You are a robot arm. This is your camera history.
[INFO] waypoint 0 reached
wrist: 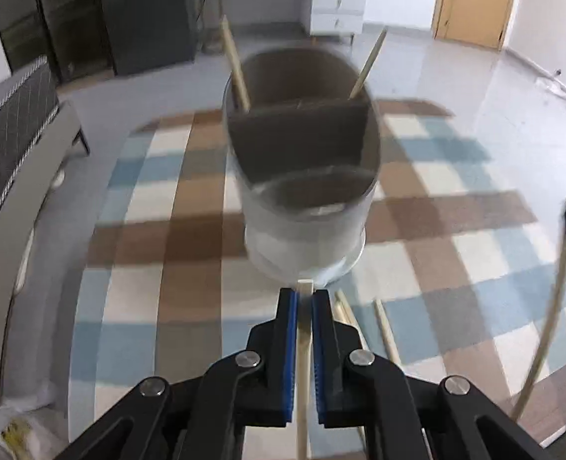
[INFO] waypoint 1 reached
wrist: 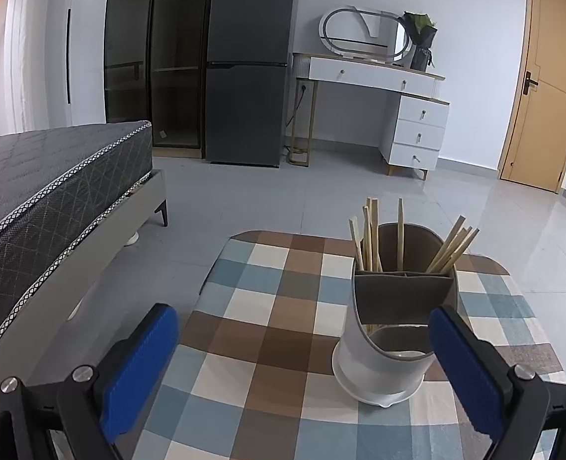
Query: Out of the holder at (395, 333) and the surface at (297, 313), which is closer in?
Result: The holder at (395, 333).
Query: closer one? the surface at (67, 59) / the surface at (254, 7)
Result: Looks like the surface at (254, 7).
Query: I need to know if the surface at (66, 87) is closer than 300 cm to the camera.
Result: Yes.
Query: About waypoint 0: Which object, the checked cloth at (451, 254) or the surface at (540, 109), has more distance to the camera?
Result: The more distant is the surface at (540, 109).
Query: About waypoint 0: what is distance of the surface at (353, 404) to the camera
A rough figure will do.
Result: The depth is 7 cm.
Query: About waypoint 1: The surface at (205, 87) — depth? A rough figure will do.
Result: It's roughly 165 cm from the lens.
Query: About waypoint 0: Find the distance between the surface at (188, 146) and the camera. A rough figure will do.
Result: The surface at (188, 146) sits about 43 cm away.
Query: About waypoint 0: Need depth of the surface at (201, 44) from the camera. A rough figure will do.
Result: Depth: 172 cm.
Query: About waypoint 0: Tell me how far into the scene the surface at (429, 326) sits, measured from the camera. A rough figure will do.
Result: 25 cm or so.
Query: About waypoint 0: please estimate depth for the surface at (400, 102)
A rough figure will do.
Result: 50 cm, roughly.
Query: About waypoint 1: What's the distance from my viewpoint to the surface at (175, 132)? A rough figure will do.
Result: It's 193 cm away.
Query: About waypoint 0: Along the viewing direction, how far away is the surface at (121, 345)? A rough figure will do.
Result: That's 25 cm.
